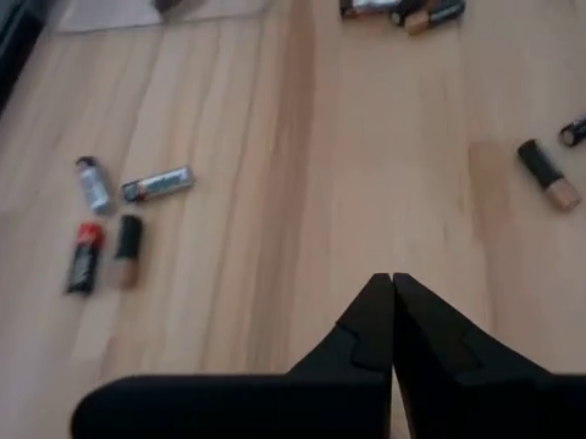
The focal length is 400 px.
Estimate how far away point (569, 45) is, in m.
0.290
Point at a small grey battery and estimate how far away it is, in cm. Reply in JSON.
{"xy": [95, 189], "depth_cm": 27.6}
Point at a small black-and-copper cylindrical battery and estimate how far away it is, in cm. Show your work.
Location: (562, 194)
Edges: (522, 145), (573, 207)
Apparent span = √((573 - 522)² + (207 - 145)²) = 80 px
True span ≈ 4.9 cm
Depth = focal length × true span / apparent span = 400 × 4.9 / 80 = 24.5 cm
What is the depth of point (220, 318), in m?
0.238
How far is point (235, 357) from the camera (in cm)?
22.8
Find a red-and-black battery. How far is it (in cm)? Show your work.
Location: (89, 243)
Edges: (79, 292), (93, 223)
Apparent span = √((93 - 79)² + (292 - 223)²) = 70 px
True span ≈ 4.6 cm
Depth = focal length × true span / apparent span = 400 × 4.6 / 70 = 26.3 cm
